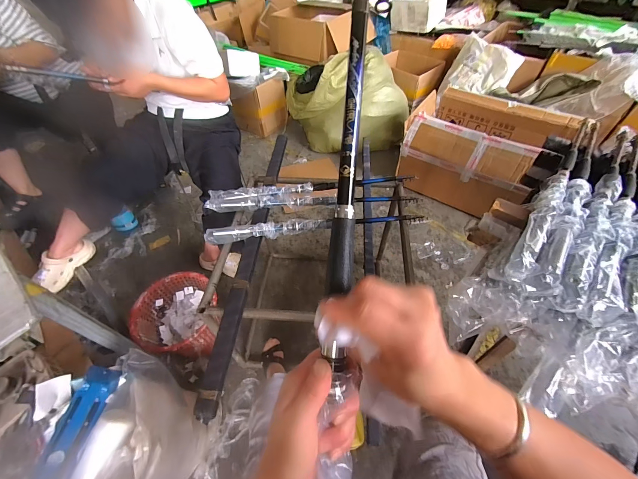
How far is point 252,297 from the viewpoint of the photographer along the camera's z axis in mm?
1233

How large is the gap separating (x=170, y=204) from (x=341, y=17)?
5.244ft

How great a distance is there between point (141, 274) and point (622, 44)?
2566 millimetres

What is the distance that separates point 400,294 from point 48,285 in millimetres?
1365

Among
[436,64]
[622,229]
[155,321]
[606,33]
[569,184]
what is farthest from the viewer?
[436,64]

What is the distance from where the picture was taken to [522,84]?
153.4 centimetres

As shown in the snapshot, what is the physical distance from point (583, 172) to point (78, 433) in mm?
1211

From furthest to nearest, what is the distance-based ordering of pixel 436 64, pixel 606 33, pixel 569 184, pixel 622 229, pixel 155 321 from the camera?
pixel 436 64 > pixel 606 33 > pixel 155 321 > pixel 569 184 > pixel 622 229

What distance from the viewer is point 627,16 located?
1.489 meters

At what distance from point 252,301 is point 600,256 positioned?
109.5 cm

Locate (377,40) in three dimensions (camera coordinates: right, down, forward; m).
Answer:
(0.433, -1.464, 2.075)

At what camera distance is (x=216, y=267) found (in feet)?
2.488

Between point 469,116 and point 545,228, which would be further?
point 469,116

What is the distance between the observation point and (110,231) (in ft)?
4.658

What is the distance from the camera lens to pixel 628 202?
1.839 feet

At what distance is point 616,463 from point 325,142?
1775 millimetres

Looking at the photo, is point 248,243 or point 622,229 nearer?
point 622,229

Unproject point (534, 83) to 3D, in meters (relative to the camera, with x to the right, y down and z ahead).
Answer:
(1.143, -0.826, 1.491)

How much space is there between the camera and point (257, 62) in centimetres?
186.6

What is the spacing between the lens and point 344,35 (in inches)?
73.17

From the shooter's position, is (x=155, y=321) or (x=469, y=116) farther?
(x=469, y=116)

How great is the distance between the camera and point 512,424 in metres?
0.221

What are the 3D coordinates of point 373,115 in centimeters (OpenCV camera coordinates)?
(32.5, -73.2, 166.6)
